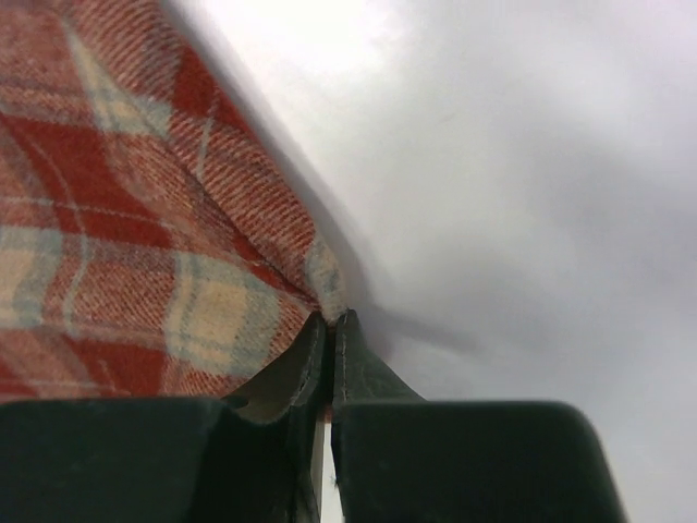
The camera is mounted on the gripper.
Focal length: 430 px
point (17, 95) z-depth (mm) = 141
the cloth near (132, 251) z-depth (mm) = 156
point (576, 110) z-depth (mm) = 119
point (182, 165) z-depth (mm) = 140
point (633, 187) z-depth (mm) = 122
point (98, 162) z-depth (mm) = 146
